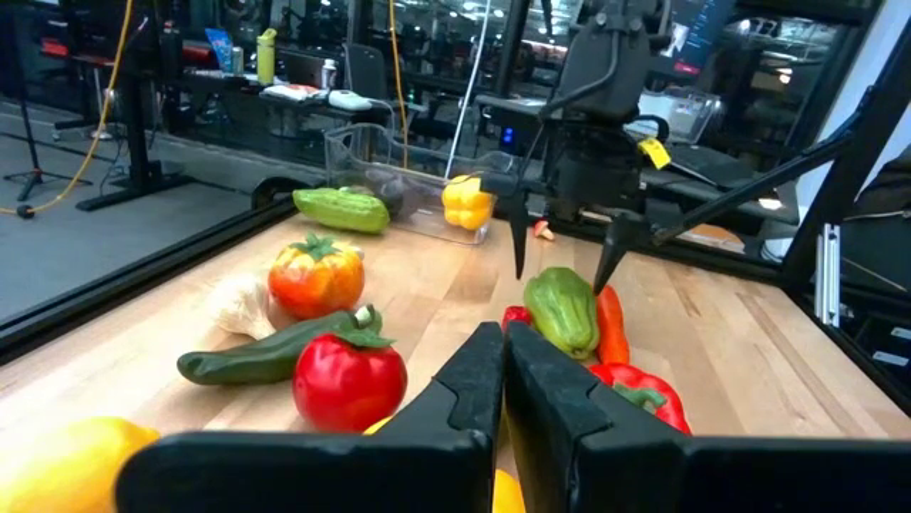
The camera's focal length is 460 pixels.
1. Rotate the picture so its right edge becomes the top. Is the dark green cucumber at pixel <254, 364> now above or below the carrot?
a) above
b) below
b
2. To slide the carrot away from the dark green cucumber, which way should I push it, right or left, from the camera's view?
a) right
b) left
a
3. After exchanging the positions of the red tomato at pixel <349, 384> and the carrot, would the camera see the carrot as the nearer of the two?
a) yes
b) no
a
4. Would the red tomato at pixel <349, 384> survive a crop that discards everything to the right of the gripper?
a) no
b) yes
b
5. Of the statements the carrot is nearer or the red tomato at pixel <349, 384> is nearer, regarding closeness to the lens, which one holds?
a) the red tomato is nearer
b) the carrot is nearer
a
